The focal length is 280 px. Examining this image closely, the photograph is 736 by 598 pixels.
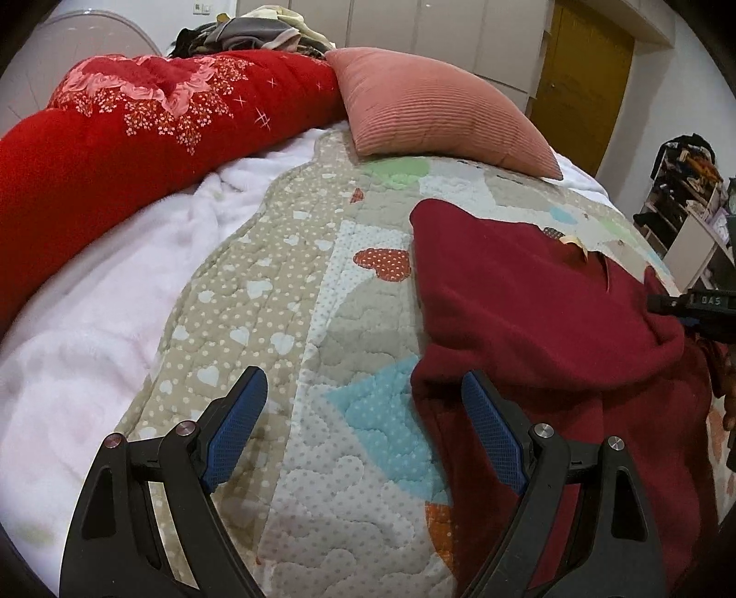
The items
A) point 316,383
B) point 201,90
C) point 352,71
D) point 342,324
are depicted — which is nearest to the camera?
point 316,383

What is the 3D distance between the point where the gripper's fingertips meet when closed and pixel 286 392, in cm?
4.1

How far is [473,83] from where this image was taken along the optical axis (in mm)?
343

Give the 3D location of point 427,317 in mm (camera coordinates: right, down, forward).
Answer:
(35, 8, 154)

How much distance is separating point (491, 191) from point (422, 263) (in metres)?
0.244

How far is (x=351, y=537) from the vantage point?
0.292 feet

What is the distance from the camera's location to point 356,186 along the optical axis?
297mm

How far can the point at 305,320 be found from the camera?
16.9 cm

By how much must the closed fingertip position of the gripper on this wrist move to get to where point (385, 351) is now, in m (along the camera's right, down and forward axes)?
(0.012, -0.006, 0.031)

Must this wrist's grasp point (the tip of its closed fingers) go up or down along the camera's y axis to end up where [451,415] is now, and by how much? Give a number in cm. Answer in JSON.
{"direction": "down", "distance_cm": 2.0}

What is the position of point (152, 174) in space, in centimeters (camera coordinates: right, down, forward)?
(-21.4, -12.9, 20.7)

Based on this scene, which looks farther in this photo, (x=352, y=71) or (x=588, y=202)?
(x=588, y=202)

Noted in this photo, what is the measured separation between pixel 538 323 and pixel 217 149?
36.4 cm

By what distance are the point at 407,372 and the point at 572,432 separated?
0.100 metres

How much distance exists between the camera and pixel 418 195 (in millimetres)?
302

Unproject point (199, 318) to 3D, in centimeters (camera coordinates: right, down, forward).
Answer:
(-10.1, 1.0, 15.3)

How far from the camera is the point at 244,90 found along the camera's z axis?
0.931 ft

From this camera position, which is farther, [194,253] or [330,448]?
[194,253]

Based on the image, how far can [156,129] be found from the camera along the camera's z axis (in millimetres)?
189

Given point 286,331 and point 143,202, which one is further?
point 143,202

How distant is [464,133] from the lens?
1.131 feet

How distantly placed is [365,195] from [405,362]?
198 millimetres

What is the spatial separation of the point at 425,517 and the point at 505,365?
3.18 inches

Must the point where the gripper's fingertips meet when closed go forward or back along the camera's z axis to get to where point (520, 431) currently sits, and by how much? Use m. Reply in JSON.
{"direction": "back", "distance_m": 0.060}

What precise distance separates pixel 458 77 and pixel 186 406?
1.750 feet

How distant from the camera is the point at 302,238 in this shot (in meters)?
0.222

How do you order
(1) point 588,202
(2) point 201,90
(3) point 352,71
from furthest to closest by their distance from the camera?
(1) point 588,202 > (3) point 352,71 > (2) point 201,90
